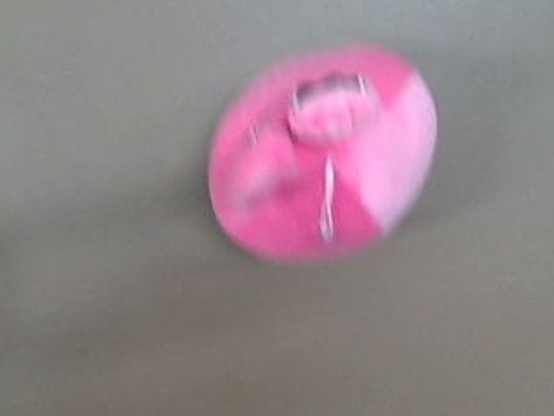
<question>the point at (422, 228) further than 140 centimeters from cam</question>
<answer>no</answer>
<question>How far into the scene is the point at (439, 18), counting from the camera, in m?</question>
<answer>about 0.576 meters</answer>
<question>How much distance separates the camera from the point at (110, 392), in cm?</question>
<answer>about 66.1 centimeters</answer>
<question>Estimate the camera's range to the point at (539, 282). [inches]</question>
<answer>about 24.2 inches</answer>
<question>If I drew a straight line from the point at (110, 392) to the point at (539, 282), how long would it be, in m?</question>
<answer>about 0.423 meters</answer>
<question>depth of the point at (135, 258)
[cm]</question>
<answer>about 63.2 centimeters</answer>
